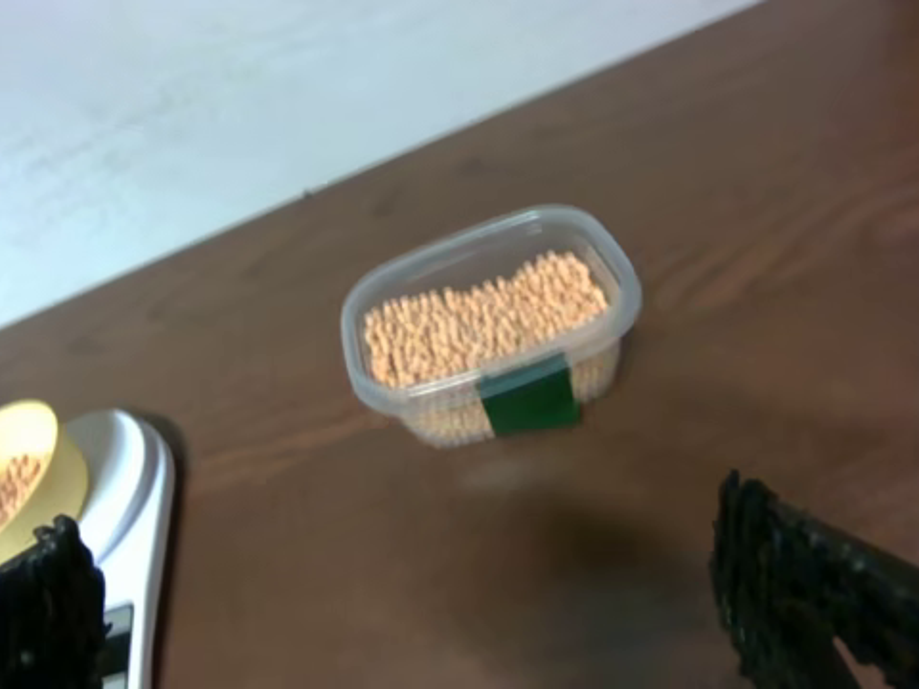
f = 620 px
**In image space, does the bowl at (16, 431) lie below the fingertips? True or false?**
False

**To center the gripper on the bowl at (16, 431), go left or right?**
Left

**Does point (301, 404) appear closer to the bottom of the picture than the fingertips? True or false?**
False

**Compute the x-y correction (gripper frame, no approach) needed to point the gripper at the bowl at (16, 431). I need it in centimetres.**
25.3 centimetres to the left, then 16.1 centimetres down

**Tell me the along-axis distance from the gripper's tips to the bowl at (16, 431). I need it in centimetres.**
Around 28.6 centimetres

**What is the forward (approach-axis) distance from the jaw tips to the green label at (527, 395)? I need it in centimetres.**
Around 21.4 centimetres

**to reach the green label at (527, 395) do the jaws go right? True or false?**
True

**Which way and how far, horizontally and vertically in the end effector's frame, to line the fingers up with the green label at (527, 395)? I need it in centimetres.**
7.4 centimetres to the right, then 8.9 centimetres down

